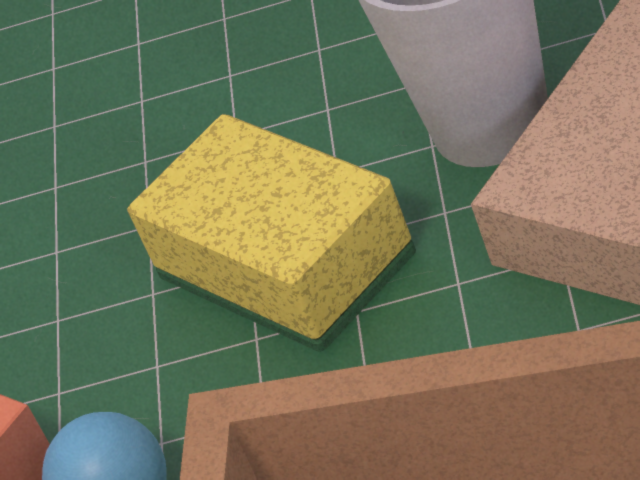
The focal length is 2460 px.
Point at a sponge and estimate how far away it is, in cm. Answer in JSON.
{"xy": [273, 230], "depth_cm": 88.3}
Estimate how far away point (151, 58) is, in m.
1.040
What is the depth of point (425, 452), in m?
0.644
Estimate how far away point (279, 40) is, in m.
1.024
